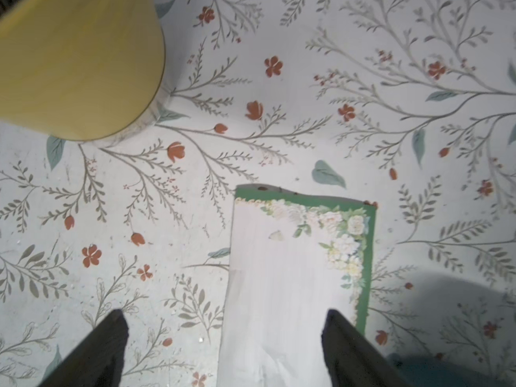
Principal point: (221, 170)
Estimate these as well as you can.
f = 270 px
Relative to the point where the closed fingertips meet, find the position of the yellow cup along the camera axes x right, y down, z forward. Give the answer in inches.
(-2.2, -3.3, -0.1)
